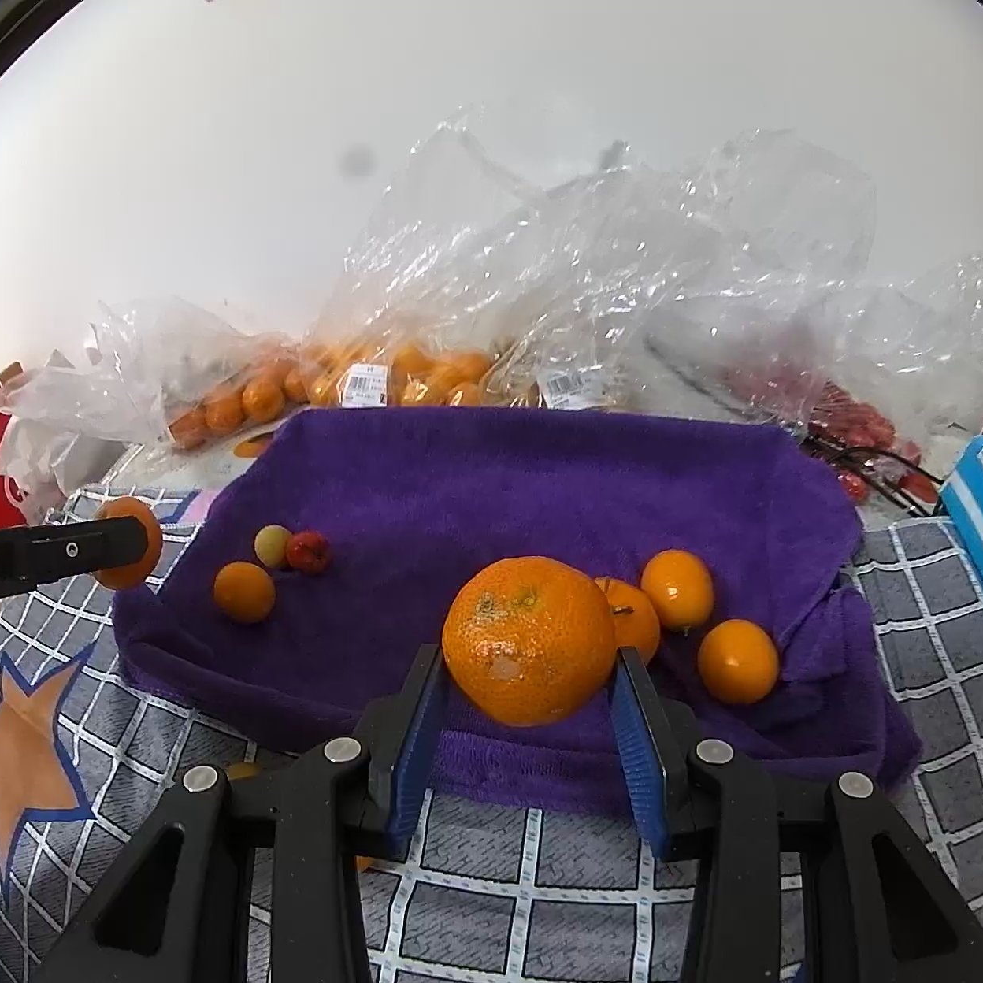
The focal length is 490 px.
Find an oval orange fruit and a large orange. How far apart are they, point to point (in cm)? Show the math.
Oval orange fruit: pixel (635, 617), depth ≈ 17.6 cm
Large orange: pixel (529, 631), depth ≈ 10.1 cm
Offset in the image plane ≈ 4.1 cm
Depth offset = 17.6 - 10.1 = 7.5 cm
Distance = √(offset in the image plane² + depth offset²) = √(4.1² + 7.5²) = 8.5 cm
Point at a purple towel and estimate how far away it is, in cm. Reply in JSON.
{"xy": [416, 495], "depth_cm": 28.7}
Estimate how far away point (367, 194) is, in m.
0.327
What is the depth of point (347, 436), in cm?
30.2
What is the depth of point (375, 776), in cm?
7.2
